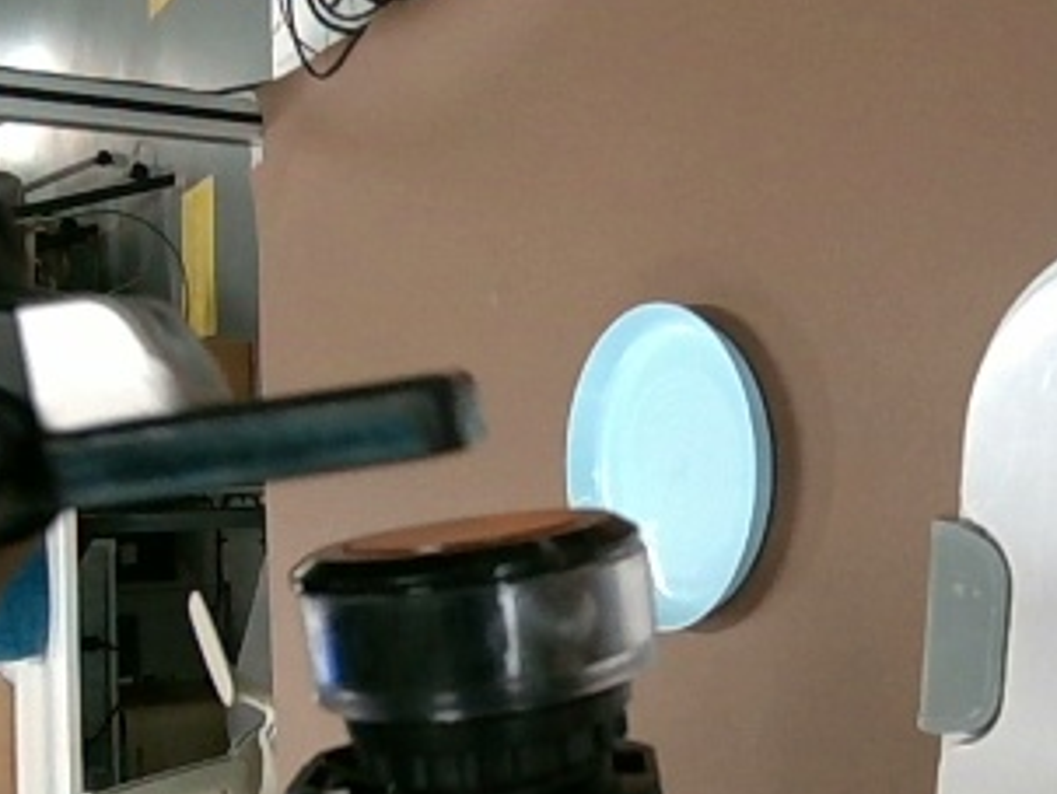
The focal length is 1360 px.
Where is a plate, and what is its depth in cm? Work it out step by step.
Location: (666, 414)
Edges: (670, 306), (670, 627)
Span in pixels = 627 - 306 = 321 px
Actual span ≈ 17.8 cm
Distance = focal length × actual span / span in pixels = 1360 × 17.8 / 321 = 75.4 cm
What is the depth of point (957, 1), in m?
0.594
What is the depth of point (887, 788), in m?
0.637
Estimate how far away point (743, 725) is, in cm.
72.4
